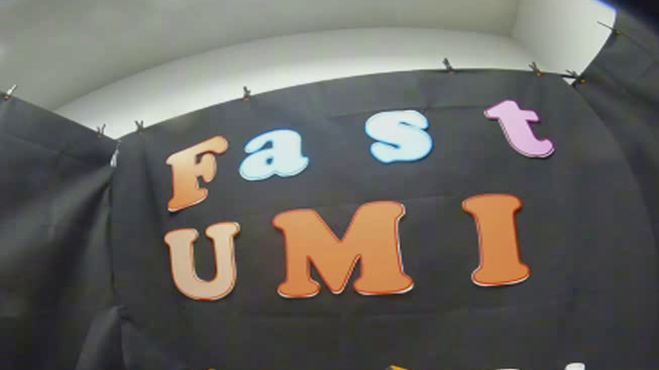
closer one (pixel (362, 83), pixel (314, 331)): Pixel (314, 331).
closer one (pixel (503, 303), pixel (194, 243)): Pixel (503, 303).
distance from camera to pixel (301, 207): 95.4 centimeters.
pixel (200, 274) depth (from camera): 96.7 centimeters.
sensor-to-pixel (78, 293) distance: 87.4 centimeters.
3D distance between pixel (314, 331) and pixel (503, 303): 53.1 centimeters.
